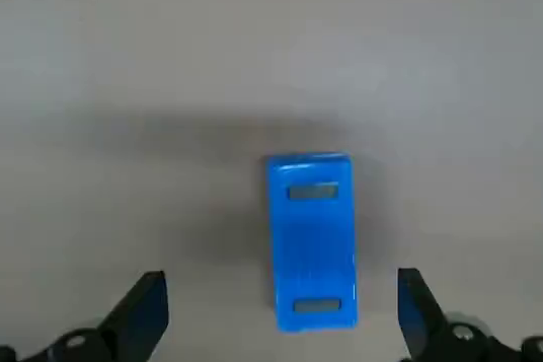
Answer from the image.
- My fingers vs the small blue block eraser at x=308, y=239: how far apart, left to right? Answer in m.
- 0.009 m right.
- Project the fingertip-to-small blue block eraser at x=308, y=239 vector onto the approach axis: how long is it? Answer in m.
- About 0.084 m.
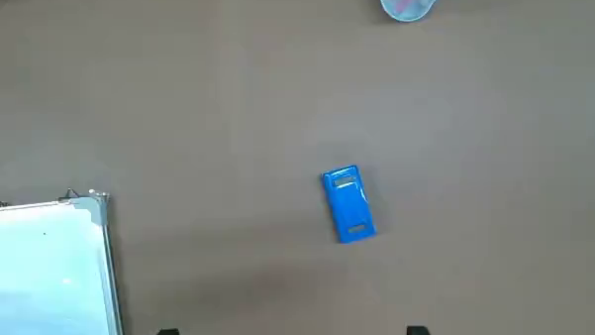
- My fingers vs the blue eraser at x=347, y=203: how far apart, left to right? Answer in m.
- 0.050 m right.
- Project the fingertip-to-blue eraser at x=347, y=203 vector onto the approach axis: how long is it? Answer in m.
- About 0.405 m.
